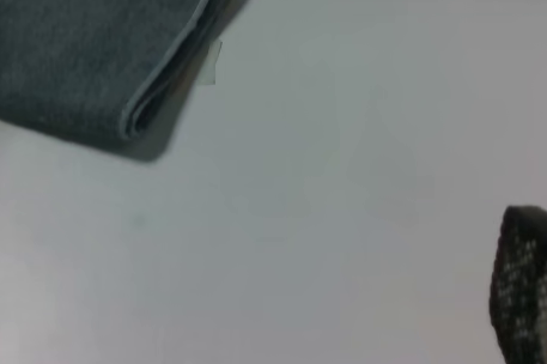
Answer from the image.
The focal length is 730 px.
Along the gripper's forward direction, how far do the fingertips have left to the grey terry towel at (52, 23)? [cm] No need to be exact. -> Roughly 39 centimetres.
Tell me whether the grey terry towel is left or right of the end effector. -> Left.
